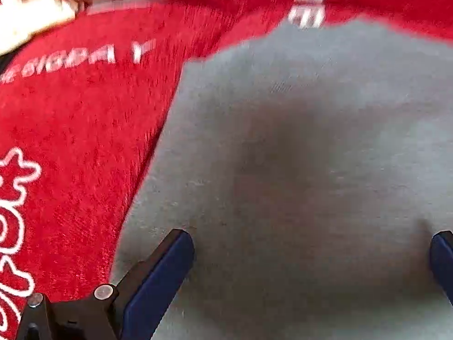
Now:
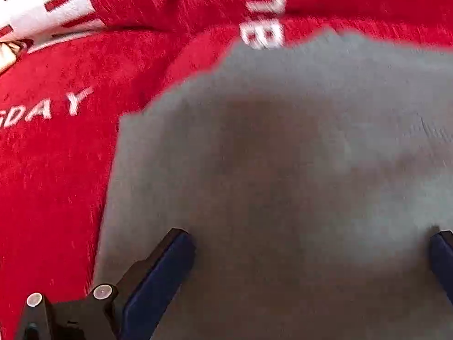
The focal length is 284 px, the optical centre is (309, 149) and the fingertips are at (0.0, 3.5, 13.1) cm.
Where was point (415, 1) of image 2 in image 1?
[434, 4]
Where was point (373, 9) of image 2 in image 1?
[399, 7]
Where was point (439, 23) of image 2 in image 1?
out of view
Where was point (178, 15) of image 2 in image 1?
out of view
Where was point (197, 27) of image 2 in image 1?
[252, 6]
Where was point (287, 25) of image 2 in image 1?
[327, 12]
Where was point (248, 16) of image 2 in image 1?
[295, 2]
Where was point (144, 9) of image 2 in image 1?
out of view
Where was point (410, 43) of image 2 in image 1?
[428, 37]
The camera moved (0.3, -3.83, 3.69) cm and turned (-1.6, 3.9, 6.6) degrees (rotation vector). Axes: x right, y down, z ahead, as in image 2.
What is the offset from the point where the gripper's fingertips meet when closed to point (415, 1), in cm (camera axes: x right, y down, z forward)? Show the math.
Match in image 1: (434, 4)
Lens distortion: too large to triangulate
Depth ≈ 18.0 cm
Right of the camera ≈ 7.9 cm
Down from the camera ≈ -11.0 cm
From the fingertips = (right, down, depth) - fingertips = (7.9, -11.0, 18.0) - (0.0, 3.5, 13.1) = (7.9, -14.5, 4.9) cm
Would the fingertips close on that exact spot? no
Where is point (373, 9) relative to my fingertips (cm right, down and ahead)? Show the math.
Match in image 1: (399, 7)
Lens distortion: too large to triangulate
Depth ≈ 19.1 cm
Right of the camera ≈ 4.9 cm
Down from the camera ≈ -10.5 cm
From the fingertips = (right, down, depth) - fingertips = (4.9, -10.5, 19.1) - (0.0, 3.5, 13.1) = (4.9, -14.0, 6.0) cm
Would the fingertips close on that exact spot? no
